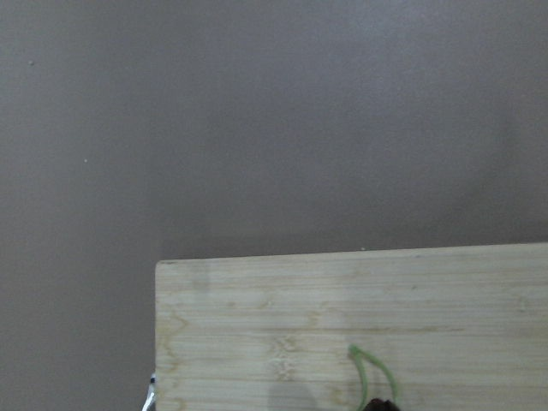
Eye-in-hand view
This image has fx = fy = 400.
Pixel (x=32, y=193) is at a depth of 27.7 centimetres.
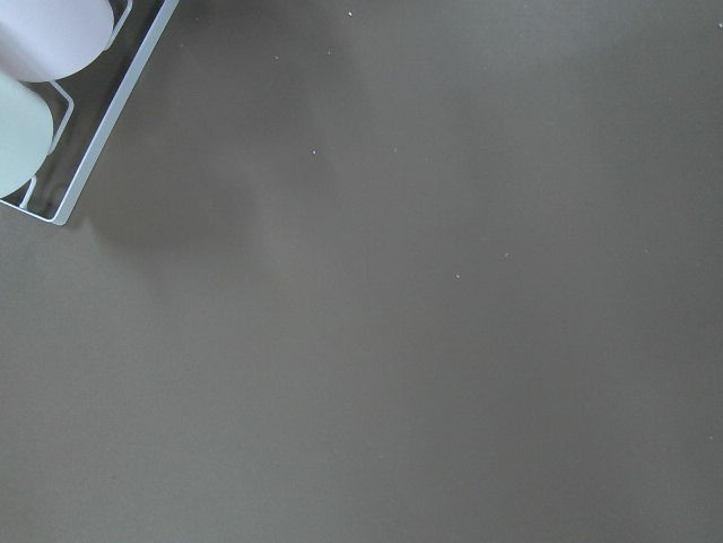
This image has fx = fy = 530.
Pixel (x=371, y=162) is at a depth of 38.3 centimetres.
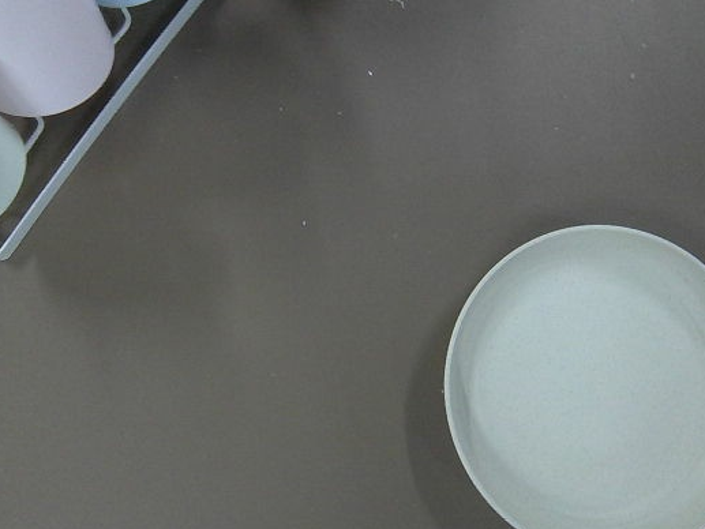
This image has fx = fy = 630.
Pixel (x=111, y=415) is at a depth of 37.4 centimetres.
